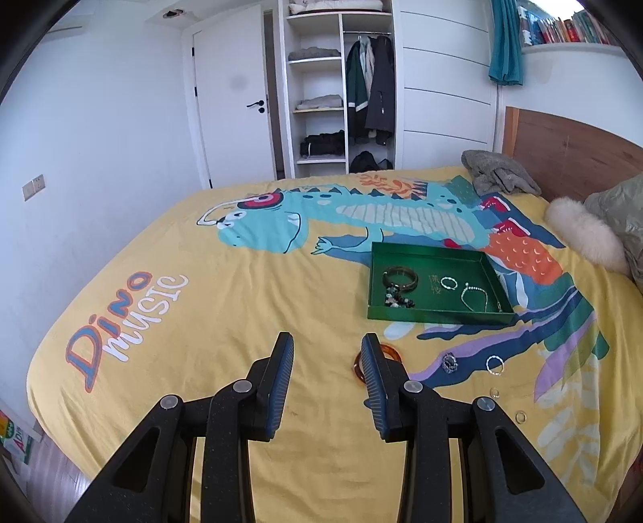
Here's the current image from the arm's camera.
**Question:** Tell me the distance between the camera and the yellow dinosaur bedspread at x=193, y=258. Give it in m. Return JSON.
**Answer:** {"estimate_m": 0.631}

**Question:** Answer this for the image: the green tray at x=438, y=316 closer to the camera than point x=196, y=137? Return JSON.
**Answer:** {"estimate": true}

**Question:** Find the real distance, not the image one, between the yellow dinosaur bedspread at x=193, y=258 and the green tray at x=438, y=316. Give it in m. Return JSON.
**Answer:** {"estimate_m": 0.633}

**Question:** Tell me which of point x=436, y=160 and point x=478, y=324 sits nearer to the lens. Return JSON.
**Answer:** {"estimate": "point x=478, y=324"}

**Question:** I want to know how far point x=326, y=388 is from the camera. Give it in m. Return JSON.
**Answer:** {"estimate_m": 0.343}

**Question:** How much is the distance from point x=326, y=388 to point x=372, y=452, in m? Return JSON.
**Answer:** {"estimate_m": 0.122}

